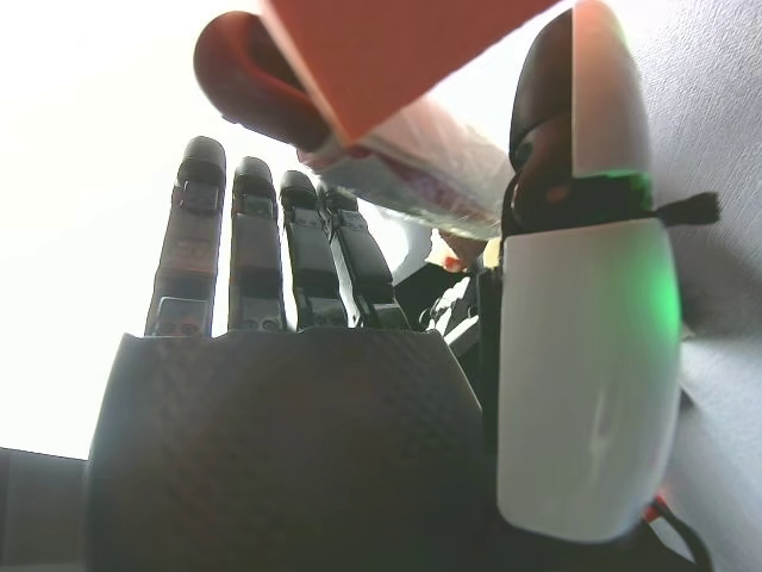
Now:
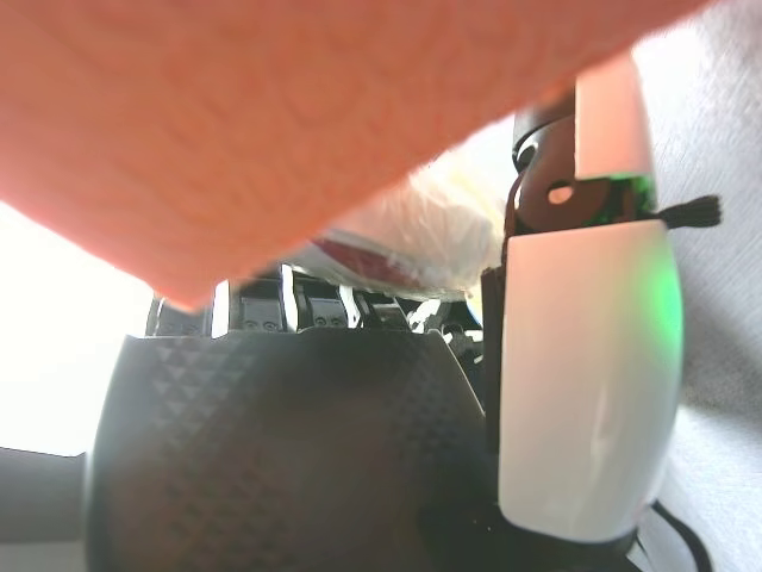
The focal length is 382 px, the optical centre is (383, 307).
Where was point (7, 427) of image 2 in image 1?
[50, 434]
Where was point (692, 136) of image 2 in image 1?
[682, 73]
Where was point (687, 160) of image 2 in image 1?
[681, 95]
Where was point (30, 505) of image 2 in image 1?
[64, 523]
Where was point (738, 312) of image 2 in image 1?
[740, 227]
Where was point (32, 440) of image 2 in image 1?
[73, 447]
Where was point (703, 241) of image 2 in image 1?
[702, 166]
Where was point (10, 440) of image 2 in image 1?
[52, 447]
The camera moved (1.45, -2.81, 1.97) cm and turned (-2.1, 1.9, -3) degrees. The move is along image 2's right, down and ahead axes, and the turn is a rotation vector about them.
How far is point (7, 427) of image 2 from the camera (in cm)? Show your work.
Match in image 1: (50, 434)
Lens distortion: too large to triangulate
Depth by eye ≈ 52.6 cm
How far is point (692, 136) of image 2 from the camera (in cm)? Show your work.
Match in image 1: (682, 73)
Lens distortion: too large to triangulate
Depth by eye ≈ 9.0 cm
